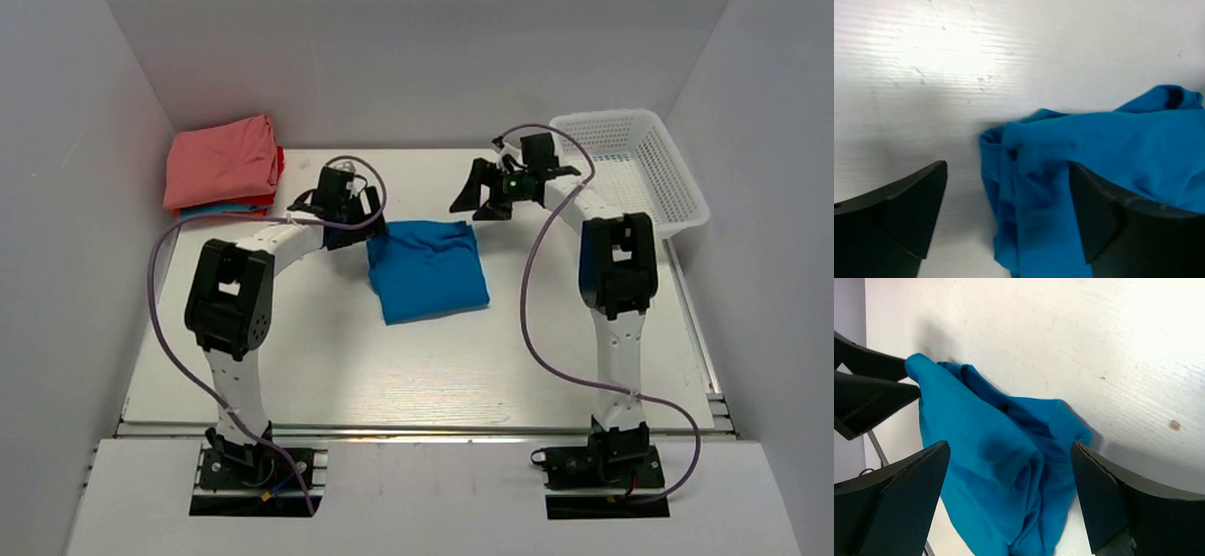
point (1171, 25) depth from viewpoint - 8.9 in
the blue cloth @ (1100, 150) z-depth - 5.8 in
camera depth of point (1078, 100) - 8.2 in
